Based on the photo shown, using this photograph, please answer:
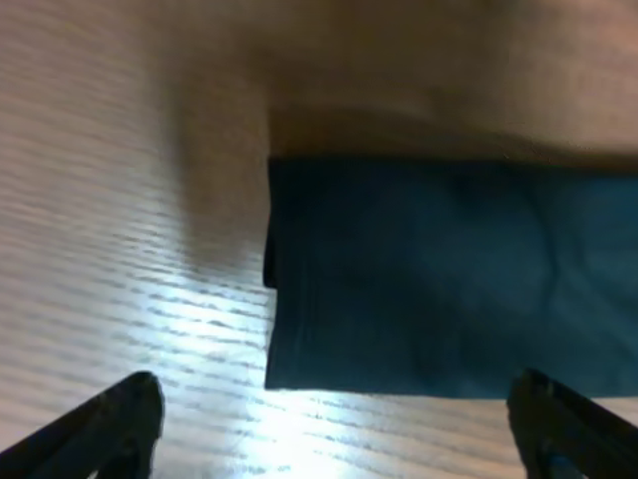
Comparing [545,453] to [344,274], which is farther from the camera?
[344,274]

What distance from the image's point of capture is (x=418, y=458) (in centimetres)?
17.6

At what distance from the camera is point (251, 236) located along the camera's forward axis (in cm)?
14.8

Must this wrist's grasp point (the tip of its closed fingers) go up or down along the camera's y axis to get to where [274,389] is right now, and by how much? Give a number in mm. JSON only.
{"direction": "down", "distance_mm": 19}

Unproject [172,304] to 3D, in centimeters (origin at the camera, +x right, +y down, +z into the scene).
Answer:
(-5.1, 2.2, 15.2)

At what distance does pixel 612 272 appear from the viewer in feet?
0.51

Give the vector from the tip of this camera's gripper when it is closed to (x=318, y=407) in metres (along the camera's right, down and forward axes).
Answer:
(-0.003, 0.031, 0.072)

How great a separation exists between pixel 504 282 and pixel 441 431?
0.225 feet

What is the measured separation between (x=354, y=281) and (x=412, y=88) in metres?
0.07

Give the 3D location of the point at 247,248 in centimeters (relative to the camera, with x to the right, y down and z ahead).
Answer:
(-2.4, 0.3, 14.9)

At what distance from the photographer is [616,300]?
15.9 cm

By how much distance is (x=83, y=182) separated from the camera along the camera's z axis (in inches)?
5.50

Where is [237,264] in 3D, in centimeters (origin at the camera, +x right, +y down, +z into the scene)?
(-2.8, 0.9, 15.0)

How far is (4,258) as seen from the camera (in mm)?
143

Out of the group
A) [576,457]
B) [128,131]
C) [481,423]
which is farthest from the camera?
[481,423]

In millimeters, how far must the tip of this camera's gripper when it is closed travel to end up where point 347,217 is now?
64

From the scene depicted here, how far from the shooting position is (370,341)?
15.1cm

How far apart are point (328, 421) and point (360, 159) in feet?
0.33

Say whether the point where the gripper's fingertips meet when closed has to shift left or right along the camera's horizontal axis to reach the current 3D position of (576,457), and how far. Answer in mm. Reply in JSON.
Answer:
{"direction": "right", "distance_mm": 40}

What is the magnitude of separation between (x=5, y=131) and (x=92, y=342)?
2.88 inches

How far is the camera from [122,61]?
0.13 metres

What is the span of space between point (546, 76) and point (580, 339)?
3.91 inches

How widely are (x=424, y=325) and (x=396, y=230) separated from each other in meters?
0.04

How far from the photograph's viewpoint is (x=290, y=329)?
0.15 meters

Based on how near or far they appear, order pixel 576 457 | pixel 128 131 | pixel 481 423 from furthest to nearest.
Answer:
pixel 481 423, pixel 128 131, pixel 576 457

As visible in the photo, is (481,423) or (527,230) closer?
(527,230)

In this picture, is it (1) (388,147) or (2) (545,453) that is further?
(1) (388,147)
